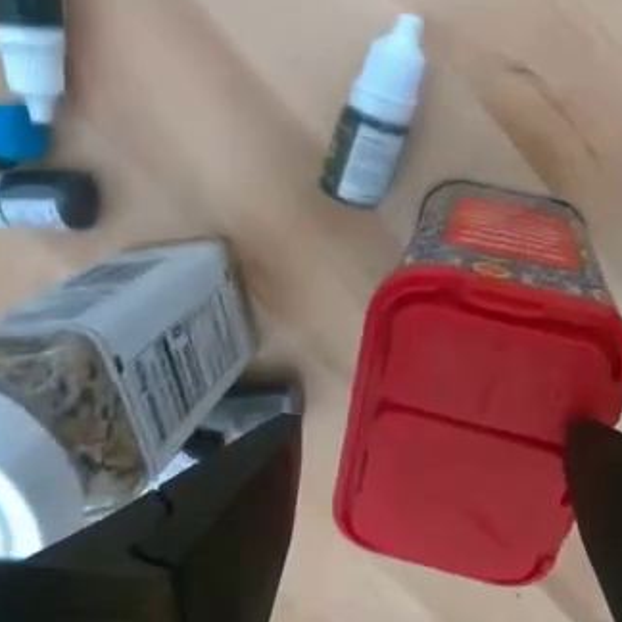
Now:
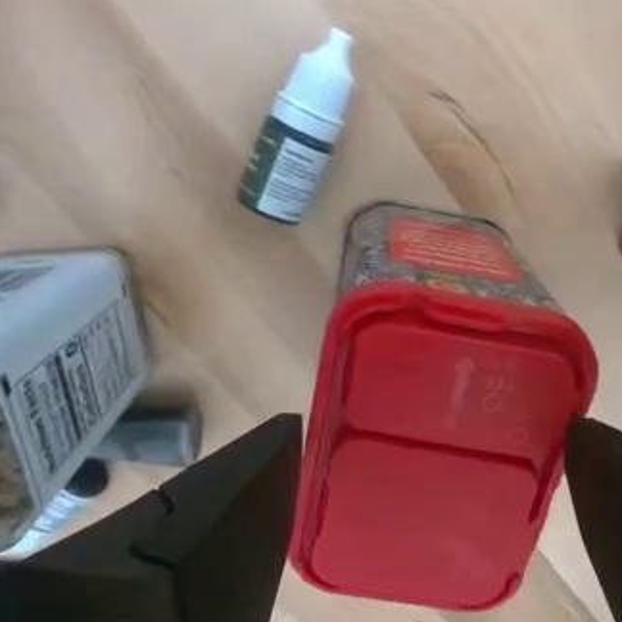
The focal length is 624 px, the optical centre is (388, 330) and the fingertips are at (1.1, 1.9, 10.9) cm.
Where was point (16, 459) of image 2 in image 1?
[130, 429]
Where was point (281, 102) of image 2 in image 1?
[356, 90]
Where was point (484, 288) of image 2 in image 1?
[531, 274]
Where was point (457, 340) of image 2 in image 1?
[492, 325]
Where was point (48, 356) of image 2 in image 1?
[156, 338]
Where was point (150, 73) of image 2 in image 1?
[242, 73]
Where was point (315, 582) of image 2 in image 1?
[357, 542]
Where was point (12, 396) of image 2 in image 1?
[125, 374]
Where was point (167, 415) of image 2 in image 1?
[271, 389]
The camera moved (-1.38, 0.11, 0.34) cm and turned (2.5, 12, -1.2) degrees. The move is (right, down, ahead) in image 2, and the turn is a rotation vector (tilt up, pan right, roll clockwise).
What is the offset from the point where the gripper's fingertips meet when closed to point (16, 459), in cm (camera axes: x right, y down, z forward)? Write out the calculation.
Match in image 1: (130, 429)
Lens distortion: small
With the camera's turn undone = (130, 429) rotated by (-2.5, -12, 1.2) degrees = (-46, 463)
Shift in x = -46 - 16 = -62 px
Pixels from centre = -46 - 388 = -434 px
Depth = (focal length * move right - pixels from centre * move ahead) / shift = (624 * (-1.38) - (-434) * 0.34) / (-62) = (-861.12 - (-147.56)) / (-62) = -713.56 / (-62) = 11.5 cm
Right of the camera = (x - centre x) * depth / focal length = (16 - 388) * 11.5 / 624 = -6.9 cm
Down from the camera = (y - centre y) * depth / focal length = (459 - 330) * 11.5 / 624 = 2.4 cm
Offset = (right, down, depth) - fingertips = (-6.9, 2.4, 11.5) - (1.1, 1.9, 10.9) = (-8.0, 0.5, 0.6) cm
Between the fingers? no
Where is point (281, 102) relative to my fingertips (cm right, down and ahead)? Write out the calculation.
Match in image 1: (356, 90)
Lens distortion: small
With the camera's turn undone = (356, 90) rotated by (-2.5, -12, 1.2) degrees = (228, 112)
Shift in x = 228 - 281 = -53 px
Pixels from centre = 228 - 388 = -160 px
Depth = (focal length * move right - pixels from centre * move ahead) / shift = (624 * (-1.38) - (-160) * 0.34) / (-53) = (-861.12 - (-54.4)) / (-53) = -806.72 / (-53) = 15.2 cm
Right of the camera = (x - centre x) * depth / focal length = (281 - 388) * 15.2 / 624 = -2.6 cm
Down from the camera = (y - centre y) * depth / focal length = (102 - 330) * 15.2 / 624 = -5.6 cm
Offset = (right, down, depth) - fingertips = (-2.6, -5.6, 15.2) - (1.1, 1.9, 10.9) = (-3.7, -7.5, 4.3) cm
Between the fingers? no
